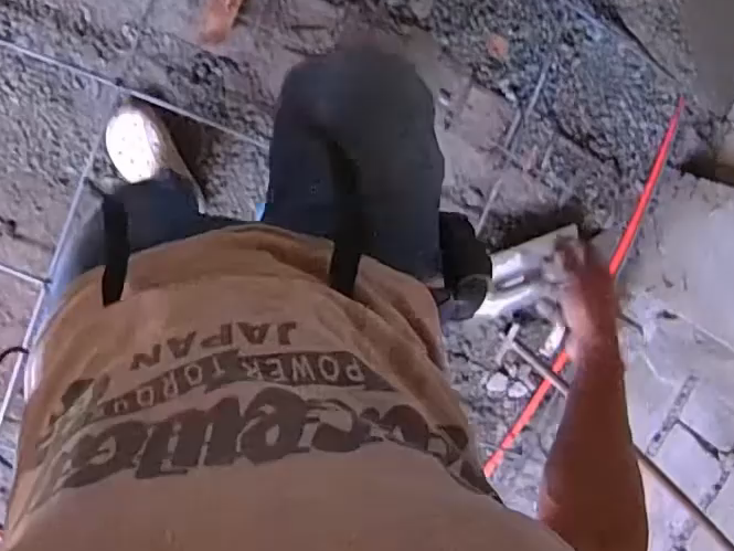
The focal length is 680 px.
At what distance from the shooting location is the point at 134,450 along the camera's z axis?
11.25 inches

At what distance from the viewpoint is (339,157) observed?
1.812 feet

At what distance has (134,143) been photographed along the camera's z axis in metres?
1.168

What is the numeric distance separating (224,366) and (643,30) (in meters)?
1.424

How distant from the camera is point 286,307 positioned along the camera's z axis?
0.409 meters

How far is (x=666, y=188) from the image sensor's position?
1.508 m

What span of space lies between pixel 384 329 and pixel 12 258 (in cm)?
104.3

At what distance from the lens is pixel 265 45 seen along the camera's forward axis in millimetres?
1221

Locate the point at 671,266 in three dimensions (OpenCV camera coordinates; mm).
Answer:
(737, -15, 1500)

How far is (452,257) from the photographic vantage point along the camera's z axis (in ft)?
2.047

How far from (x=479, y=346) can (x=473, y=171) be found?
425mm

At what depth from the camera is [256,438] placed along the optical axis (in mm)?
301

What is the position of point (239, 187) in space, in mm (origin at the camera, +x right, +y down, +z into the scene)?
(-250, -172, 1316)

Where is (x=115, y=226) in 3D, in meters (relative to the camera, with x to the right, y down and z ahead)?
(-0.197, -0.039, 0.508)

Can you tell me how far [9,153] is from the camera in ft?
3.780
